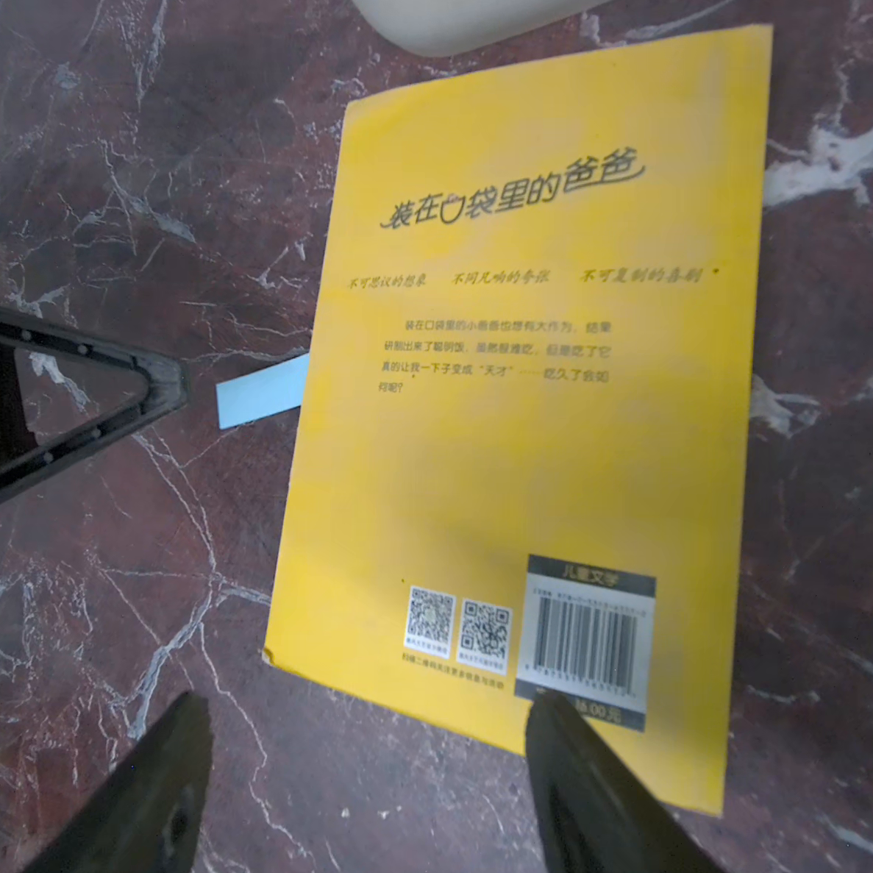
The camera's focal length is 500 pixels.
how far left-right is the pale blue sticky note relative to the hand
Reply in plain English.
Estimate: 48 mm to the left.
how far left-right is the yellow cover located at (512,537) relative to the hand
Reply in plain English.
Estimate: 44 mm to the right.
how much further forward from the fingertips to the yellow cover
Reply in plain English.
Approx. 62 mm.
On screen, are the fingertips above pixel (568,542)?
No.
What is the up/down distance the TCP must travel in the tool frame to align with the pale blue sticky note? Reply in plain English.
Offset is 3 mm up.
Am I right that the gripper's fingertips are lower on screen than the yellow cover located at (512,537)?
Yes.
